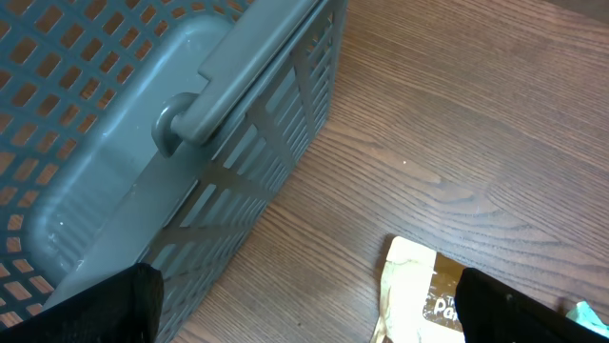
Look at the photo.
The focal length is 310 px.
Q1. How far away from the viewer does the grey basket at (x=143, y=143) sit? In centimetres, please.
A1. 37.5

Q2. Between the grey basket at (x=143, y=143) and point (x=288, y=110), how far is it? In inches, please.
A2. 10.2

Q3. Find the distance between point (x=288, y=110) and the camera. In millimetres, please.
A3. 196

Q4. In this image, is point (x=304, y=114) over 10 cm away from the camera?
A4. yep

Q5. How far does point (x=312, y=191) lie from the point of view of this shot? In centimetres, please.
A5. 36.2

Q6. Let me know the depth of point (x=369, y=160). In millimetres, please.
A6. 361

